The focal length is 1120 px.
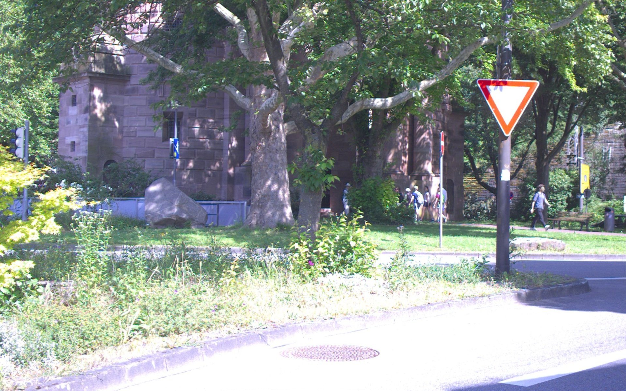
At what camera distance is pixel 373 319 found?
10.9 meters

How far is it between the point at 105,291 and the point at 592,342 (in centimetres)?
479

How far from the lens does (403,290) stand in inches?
511

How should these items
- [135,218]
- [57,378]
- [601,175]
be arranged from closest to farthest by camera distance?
[57,378] → [135,218] → [601,175]

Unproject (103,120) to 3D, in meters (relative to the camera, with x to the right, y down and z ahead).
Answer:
(-9.37, -3.21, 50.43)

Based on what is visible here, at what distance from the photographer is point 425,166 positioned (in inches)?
2258

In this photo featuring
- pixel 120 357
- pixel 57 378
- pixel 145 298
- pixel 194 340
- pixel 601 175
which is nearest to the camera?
pixel 57 378

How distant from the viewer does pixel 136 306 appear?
11368 mm

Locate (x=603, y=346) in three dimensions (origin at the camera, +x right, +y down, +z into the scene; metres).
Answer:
(2.64, 1.39, 10.09)

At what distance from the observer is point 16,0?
74.4 metres

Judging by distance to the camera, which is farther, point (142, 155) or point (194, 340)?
point (142, 155)

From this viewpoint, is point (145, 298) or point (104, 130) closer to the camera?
point (145, 298)

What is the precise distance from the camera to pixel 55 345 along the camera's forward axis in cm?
825

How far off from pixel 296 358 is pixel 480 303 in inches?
141

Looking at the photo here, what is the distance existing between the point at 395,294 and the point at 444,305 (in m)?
0.87

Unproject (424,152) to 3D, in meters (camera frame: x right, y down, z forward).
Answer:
(5.83, -2.01, 57.44)

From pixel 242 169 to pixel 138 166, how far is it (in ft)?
21.6

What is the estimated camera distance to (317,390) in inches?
317

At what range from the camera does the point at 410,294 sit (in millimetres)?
12739

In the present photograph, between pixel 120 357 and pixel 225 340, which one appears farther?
pixel 225 340

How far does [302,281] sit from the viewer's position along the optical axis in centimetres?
1219

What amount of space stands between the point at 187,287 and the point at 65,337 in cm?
385

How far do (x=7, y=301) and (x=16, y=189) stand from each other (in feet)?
4.57
